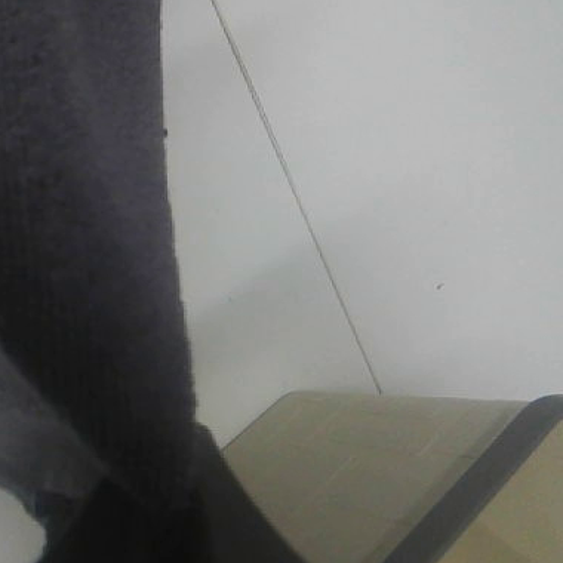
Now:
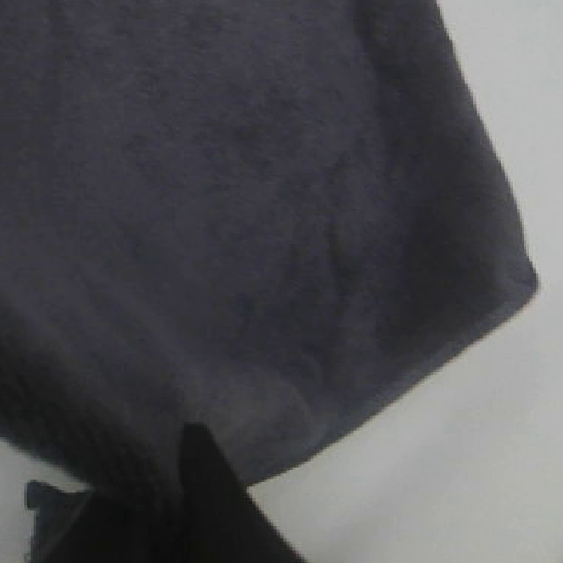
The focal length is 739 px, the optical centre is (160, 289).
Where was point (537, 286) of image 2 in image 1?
[142, 286]
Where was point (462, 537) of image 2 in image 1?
hidden
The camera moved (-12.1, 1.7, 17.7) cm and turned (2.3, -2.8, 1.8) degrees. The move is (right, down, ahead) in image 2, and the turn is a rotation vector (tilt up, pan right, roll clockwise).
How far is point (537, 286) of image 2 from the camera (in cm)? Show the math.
In image 1: (142, 286)
Lens distortion: small
Without the rotation = (142, 286) rotated by (-2.3, 2.8, -1.8) degrees = (179, 316)
Parallax in x = 179 - 537 = -358 px
Pixels from centre = 179 - 160 = 19 px
Depth = (focal length * move right - pixels from centre * move ahead) / parallax = (739 * (-12.1) - 19 * 17.7) / (-358) = (-8941.9 - 336.3) / (-358) = -9278.2 / (-358) = 25.9 cm
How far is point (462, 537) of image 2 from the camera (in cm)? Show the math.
In image 1: hidden, so can't triangulate
Depth by eye: about 29.3 cm
